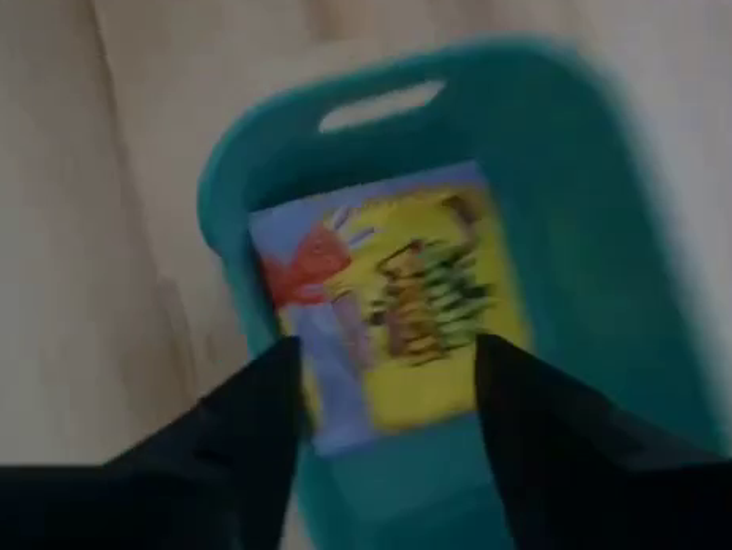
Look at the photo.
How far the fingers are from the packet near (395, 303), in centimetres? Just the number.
4.0
